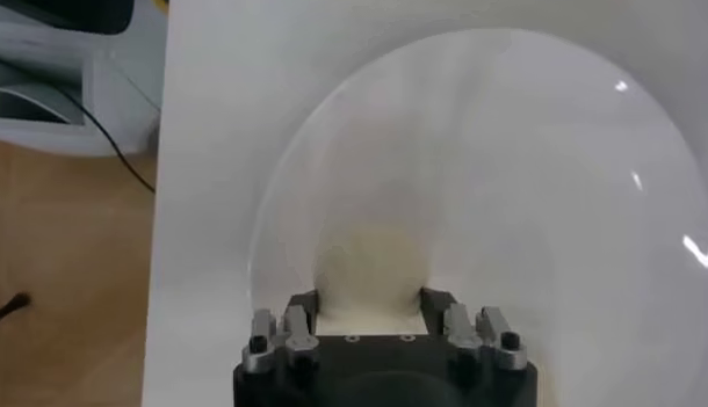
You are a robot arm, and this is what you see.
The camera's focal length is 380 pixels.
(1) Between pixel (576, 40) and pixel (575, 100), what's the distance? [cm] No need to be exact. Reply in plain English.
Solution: A string stretched from pixel (576, 40) to pixel (575, 100) would measure 5 cm.
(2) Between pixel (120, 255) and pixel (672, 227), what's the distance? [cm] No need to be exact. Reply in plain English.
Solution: A string stretched from pixel (120, 255) to pixel (672, 227) would measure 107 cm.
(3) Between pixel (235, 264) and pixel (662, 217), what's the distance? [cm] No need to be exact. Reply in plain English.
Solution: A string stretched from pixel (235, 264) to pixel (662, 217) would measure 29 cm.
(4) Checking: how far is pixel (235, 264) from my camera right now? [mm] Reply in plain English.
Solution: The depth of pixel (235, 264) is 244 mm.
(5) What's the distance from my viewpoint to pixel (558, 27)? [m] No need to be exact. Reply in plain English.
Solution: In this image, the depth of pixel (558, 27) is roughly 0.26 m.
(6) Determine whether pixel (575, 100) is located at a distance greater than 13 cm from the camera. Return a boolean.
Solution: true
